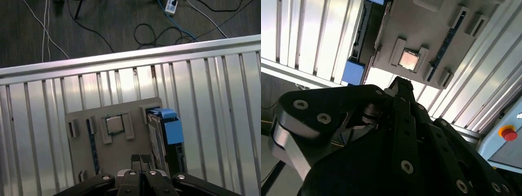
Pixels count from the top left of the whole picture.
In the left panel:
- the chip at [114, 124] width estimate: 3cm
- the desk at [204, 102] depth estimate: 36cm
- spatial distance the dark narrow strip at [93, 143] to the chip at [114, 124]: 6cm
